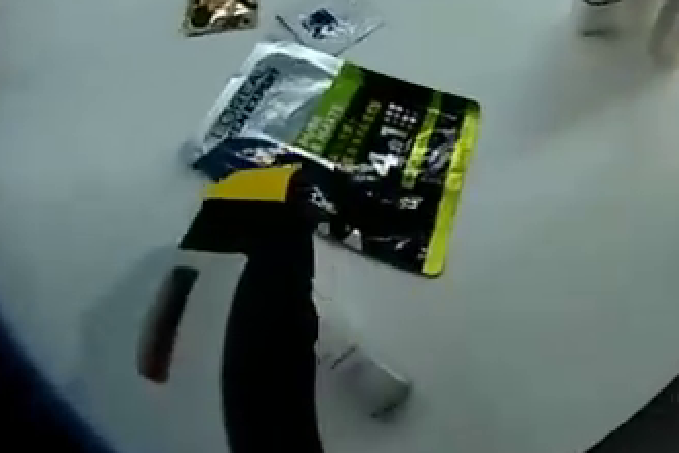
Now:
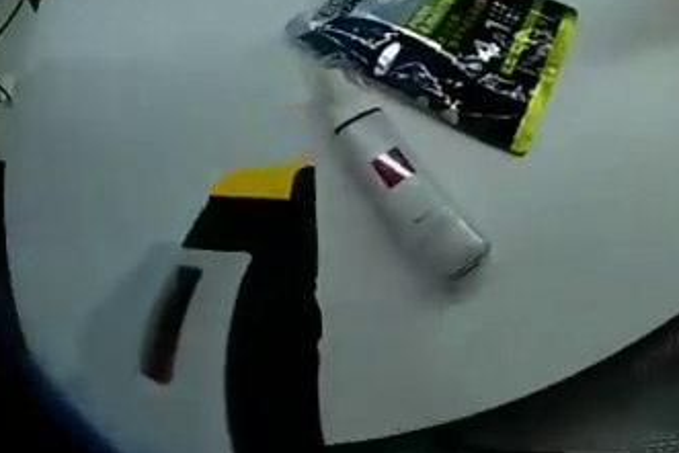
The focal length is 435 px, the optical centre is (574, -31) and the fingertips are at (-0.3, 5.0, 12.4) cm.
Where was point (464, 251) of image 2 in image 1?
[385, 393]
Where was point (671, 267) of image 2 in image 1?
[617, 370]
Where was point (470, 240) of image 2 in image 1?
[391, 382]
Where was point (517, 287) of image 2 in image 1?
[449, 421]
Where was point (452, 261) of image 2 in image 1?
[374, 403]
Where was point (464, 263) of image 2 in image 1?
[387, 402]
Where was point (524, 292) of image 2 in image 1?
[459, 418]
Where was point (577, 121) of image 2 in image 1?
[493, 226]
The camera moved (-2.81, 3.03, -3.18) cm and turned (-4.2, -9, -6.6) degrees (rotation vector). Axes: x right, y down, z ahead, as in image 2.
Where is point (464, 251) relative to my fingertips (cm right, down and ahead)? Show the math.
In image 1: (385, 393)
Lens distortion: too large to triangulate
Estimated depth: about 14.5 cm
Right of the camera: about -4.4 cm
Down from the camera: about 11.4 cm
Offset = (right, down, depth) - fingertips = (-4.4, 11.4, 14.5) - (-0.3, 5.0, 12.4) = (-4.1, 6.4, 2.1) cm
Is that point where the fingertips would close? no
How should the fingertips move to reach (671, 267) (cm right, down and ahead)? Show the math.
In image 1: (617, 370)
Lens distortion: too large to triangulate
Estimated depth: about 18.3 cm
Right of the camera: about 5.1 cm
Down from the camera: about 15.5 cm
Offset = (right, down, depth) - fingertips = (5.1, 15.5, 18.3) - (-0.3, 5.0, 12.4) = (5.4, 10.5, 5.9) cm
Is that point where the fingertips would close? no
